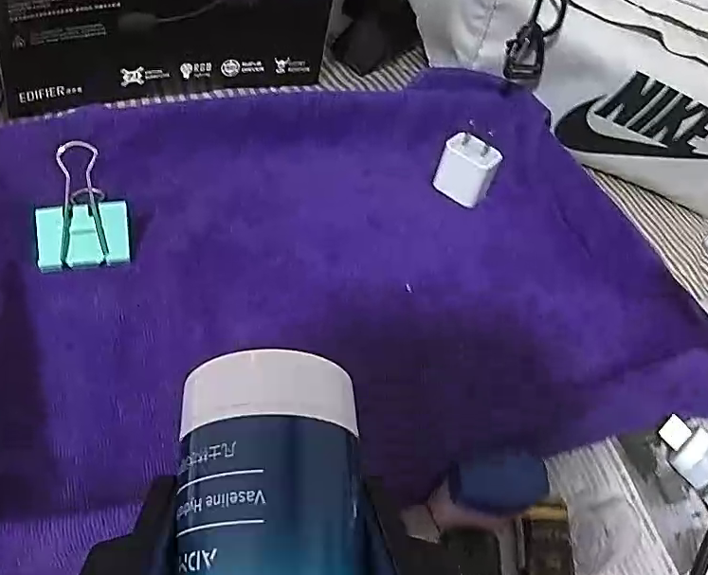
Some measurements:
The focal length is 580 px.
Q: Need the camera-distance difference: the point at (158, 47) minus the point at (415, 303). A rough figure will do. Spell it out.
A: Two inches
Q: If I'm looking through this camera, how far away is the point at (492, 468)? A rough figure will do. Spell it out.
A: Seven inches
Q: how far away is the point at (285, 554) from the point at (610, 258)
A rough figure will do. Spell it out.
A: Eleven inches
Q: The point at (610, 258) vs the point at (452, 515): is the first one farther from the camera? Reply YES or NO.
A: YES
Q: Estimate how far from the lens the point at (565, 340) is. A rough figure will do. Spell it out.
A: Eleven inches
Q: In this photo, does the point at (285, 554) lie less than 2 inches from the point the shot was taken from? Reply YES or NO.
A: NO
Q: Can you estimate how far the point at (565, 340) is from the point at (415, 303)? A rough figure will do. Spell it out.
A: Three inches
